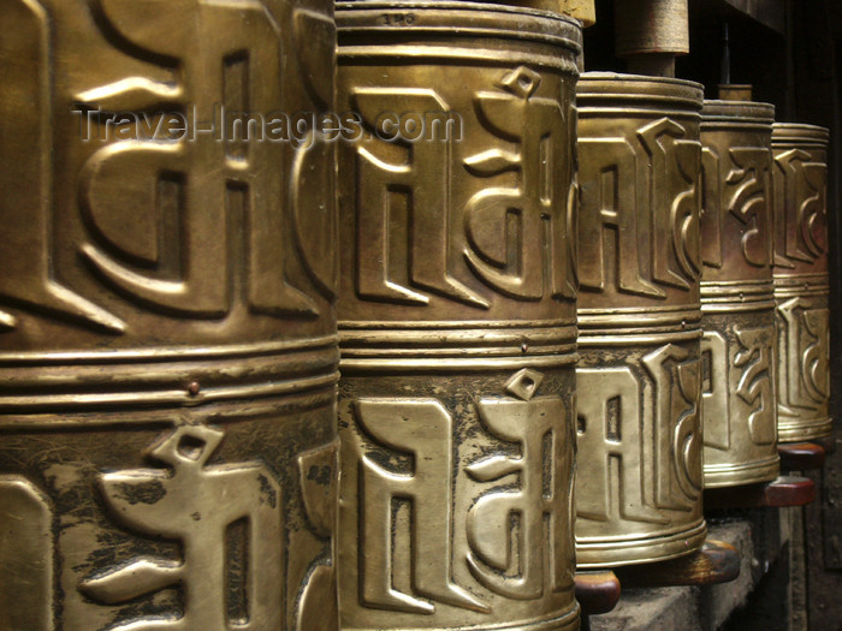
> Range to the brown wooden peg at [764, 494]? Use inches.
87.9
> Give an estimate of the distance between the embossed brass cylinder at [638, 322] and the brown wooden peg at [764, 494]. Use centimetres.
54.8
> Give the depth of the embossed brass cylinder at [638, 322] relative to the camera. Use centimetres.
175.8
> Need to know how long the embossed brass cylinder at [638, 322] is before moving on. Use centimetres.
42.8
